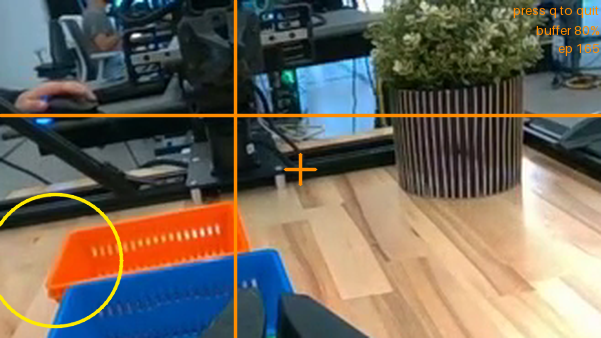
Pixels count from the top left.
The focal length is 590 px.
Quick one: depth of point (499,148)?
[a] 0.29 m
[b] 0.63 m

b

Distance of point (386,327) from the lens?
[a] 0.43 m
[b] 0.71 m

a

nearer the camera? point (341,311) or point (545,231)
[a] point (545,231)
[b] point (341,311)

b

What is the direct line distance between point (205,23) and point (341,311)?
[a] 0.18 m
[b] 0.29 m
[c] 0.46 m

b

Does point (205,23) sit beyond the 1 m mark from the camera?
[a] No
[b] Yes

a

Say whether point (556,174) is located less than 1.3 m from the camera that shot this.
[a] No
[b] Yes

b

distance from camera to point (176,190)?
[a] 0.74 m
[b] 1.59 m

a

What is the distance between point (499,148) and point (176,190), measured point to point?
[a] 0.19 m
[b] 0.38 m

b

